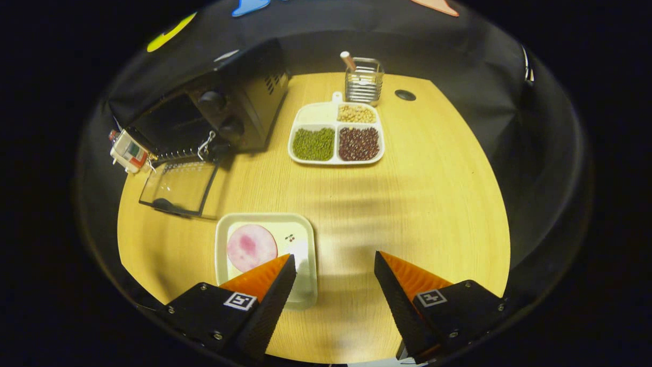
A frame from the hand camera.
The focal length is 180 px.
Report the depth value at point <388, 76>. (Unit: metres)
0.398

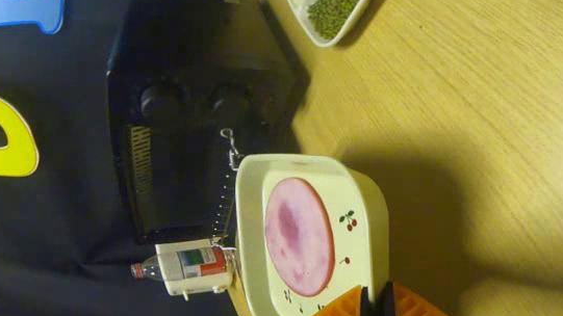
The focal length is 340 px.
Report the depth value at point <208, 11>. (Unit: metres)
0.343

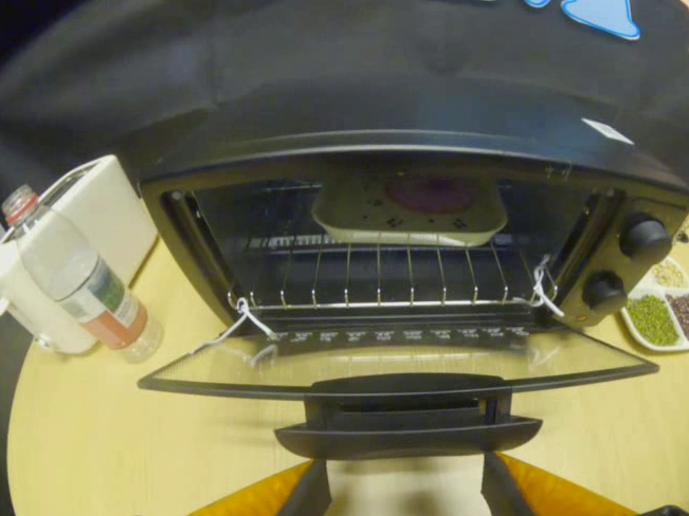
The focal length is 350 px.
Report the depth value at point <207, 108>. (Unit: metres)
0.471

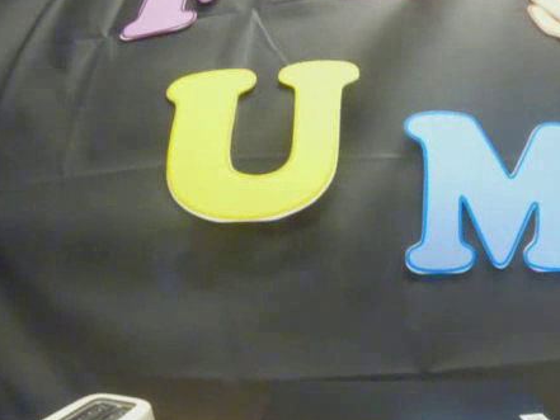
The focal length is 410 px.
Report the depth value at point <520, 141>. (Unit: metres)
0.643

